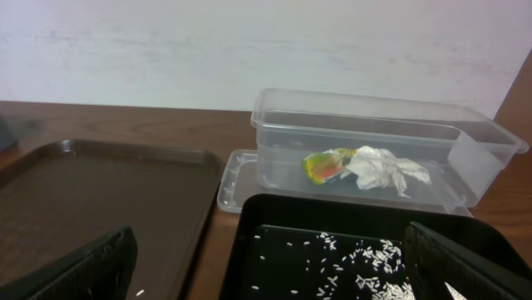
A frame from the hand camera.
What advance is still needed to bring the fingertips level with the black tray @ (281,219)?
183 millimeters
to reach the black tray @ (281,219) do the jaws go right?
yes
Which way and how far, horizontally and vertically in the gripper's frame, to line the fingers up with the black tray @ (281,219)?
20 millimeters right and 137 millimeters down
